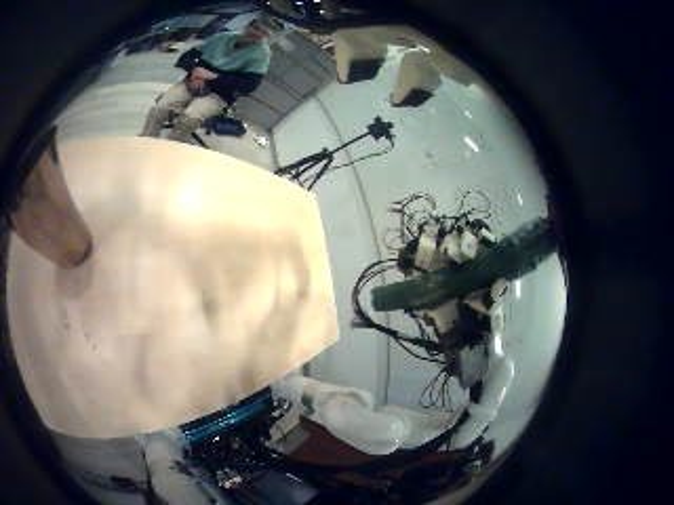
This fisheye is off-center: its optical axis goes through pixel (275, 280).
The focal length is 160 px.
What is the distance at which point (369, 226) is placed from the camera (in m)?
1.017

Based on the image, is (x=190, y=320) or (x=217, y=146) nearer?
(x=190, y=320)

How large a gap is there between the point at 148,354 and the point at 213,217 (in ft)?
1.214

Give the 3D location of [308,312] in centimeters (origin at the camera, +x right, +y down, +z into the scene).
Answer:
(12.4, 13.0, 61.8)

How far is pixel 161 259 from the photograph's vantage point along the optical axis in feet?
0.970

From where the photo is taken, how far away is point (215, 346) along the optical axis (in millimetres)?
355

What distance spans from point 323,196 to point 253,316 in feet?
4.198

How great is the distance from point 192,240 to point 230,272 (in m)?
0.127

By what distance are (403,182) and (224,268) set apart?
124.1 centimetres

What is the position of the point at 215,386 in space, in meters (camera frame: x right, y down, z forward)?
(-0.155, 0.267, 0.333)

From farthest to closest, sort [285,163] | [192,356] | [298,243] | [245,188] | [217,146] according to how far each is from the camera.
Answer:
[285,163], [217,146], [298,243], [245,188], [192,356]

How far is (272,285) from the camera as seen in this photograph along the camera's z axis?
50.7cm

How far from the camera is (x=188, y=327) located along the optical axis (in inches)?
12.57

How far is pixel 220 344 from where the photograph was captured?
0.364 metres

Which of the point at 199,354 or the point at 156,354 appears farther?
the point at 199,354

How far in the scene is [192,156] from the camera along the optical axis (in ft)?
1.168

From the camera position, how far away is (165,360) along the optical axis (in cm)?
27.0

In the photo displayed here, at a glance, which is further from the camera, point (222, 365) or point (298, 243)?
point (298, 243)

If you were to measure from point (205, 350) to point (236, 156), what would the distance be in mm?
1798

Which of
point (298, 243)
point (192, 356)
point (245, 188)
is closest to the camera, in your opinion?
point (192, 356)

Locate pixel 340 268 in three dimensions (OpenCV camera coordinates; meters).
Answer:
(0.501, -0.096, 1.213)

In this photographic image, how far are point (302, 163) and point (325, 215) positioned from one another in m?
0.565

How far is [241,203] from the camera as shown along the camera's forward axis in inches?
18.24
